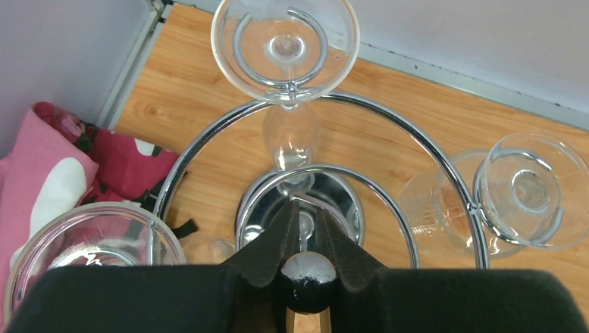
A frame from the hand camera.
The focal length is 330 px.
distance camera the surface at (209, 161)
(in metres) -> Around 0.396 m.
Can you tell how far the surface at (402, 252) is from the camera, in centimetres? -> Around 36.5 cm.
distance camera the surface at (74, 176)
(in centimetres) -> Around 31.2 cm.
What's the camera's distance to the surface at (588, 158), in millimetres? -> Around 381 mm.
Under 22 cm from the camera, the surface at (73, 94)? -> No.
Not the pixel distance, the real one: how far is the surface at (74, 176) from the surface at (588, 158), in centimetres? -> Around 57.1 cm.
